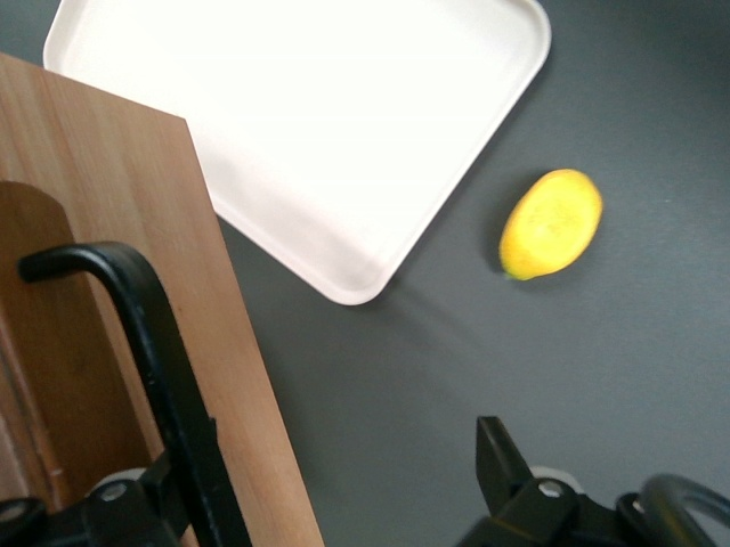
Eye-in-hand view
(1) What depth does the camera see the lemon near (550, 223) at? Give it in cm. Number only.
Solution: 30
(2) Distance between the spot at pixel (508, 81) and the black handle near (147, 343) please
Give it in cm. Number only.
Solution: 32
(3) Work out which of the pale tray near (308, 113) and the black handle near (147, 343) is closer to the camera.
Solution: black handle
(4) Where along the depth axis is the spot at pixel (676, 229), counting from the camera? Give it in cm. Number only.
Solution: 32
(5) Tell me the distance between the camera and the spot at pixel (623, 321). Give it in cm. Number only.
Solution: 34
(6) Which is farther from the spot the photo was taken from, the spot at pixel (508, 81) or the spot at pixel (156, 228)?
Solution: spot at pixel (508, 81)
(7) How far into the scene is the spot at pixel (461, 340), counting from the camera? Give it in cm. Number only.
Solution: 37
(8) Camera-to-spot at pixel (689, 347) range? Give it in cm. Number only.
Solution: 33
